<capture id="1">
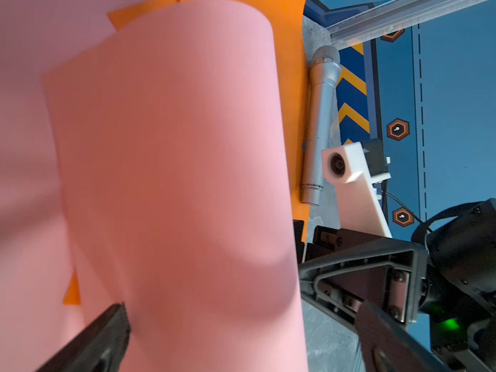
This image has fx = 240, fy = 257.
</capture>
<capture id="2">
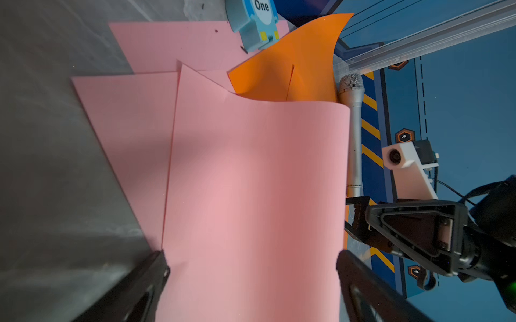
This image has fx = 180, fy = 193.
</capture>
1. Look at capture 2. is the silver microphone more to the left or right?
right
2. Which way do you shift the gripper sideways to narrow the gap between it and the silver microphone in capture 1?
right
